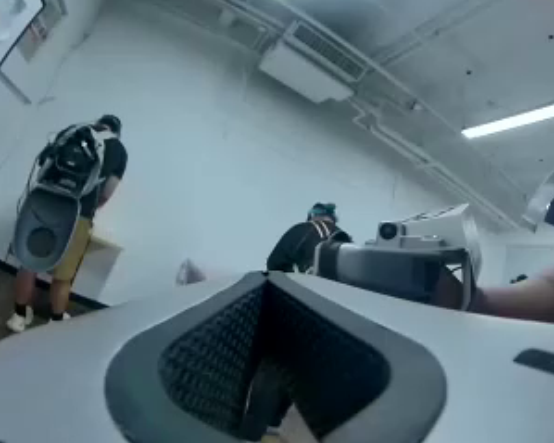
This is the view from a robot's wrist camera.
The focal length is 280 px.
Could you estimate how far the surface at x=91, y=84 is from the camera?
2.03 m.

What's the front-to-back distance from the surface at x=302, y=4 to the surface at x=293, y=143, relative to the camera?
0.93 m.

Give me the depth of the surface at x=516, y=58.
1.90 m.

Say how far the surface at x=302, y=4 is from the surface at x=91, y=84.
2.16 m.

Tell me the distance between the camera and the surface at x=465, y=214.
0.23 m.

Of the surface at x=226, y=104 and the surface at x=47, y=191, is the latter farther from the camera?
No.

